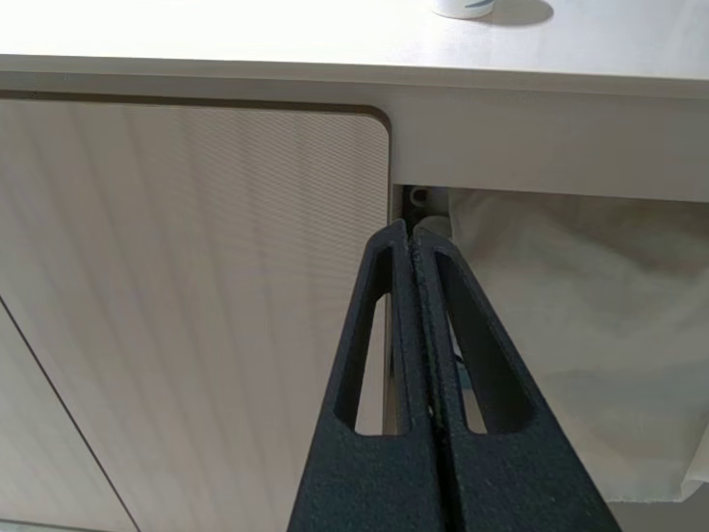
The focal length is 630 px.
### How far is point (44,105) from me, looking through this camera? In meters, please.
0.49 m.

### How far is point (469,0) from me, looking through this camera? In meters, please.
0.48 m.

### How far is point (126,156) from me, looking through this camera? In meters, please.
0.51 m.

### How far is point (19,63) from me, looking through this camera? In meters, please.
0.47 m.

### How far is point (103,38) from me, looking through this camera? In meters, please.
0.48 m.

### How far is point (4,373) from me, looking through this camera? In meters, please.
0.77 m.

